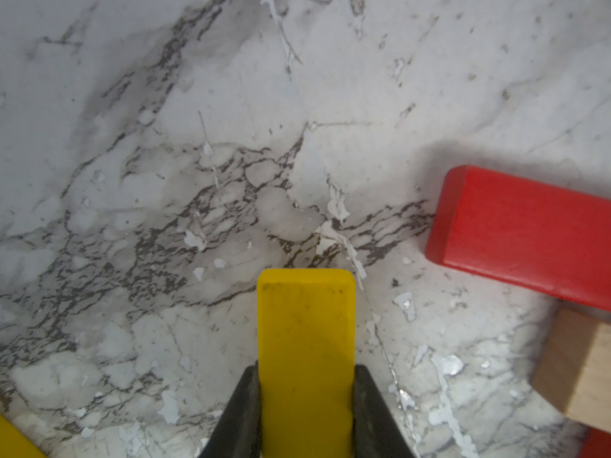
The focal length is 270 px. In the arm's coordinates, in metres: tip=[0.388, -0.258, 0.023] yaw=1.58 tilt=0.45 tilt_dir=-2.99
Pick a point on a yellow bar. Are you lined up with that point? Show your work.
Yellow bar: at (304, 298)
Going straight down, the gripper lands at: (299, 376)
Error right in the picture ≈ 0.002 m
Error up in the picture ≈ 0.030 m
Picture right, in the arm's axes = (cos(yaw), sin(yaw)) = (cos(1.58), sin(1.58)) = (-0.009, 1.000)
Picture up, in the arm's axes = (-sin(yaw), cos(yaw)) = (-1.000, -0.009)
Move = error right × picture right + error up × picture up = 0.002 × (-0.009, 1.000) + 0.030 × (-1.000, -0.009) = (-0.030, 0.002) m
New position = tip + move = (0.388, -0.258) + (-0.030, 0.002) = (0.358, -0.256) m
Distance to move = √((-0.030)² + 0.002²) = 0.030 m
Lined up (within 0.02 m)? 0.030 ≥ 0.02, so no
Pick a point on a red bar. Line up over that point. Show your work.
Red bar: at (583, 248)
Going straight down, the gripper lands at: (299, 376)
Error right in the picture ≈ 0.084 m
Error up in the picture ≈ 0.043 m
Picture right, in the arm's axes = (cos(yaw), sin(yaw)) = (cos(1.58), sin(1.58)) = (-0.009, 1.000)
Picture up, in the arm's axes = (-sin(yaw), cos(yaw)) = (-1.000, -0.009)
Move = error right × picture right + error up × picture up = 0.084 × (-0.009, 1.000) + 0.043 × (-1.000, -0.009) = (-0.044, 0.084) m
New position = tip + move = (0.388, -0.258) + (-0.044, 0.084) = (0.344, -0.174) m
Distance to move = √((-0.044)² + 0.084²) = 0.095 m
Lined up before the move (within 0.02 m)? 0.095 ≥ 0.02, so no
